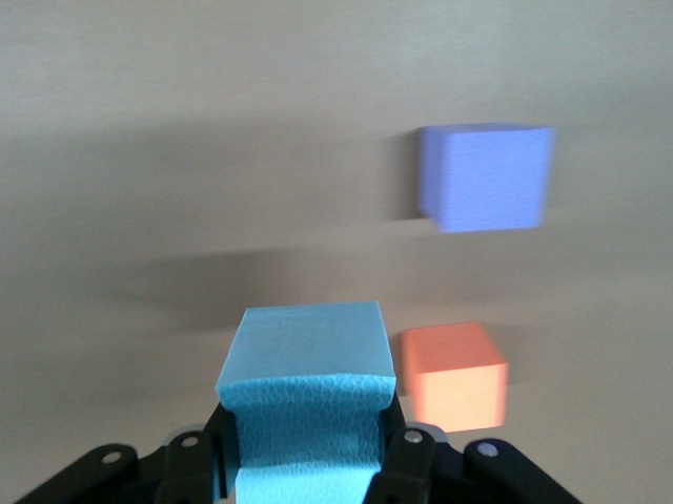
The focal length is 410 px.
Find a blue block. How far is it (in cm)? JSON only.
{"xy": [307, 380], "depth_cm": 13.5}
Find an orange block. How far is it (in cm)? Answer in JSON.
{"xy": [454, 364], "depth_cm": 30.1}
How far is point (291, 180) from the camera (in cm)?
29.6
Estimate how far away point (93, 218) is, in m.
0.301
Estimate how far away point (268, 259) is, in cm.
31.9
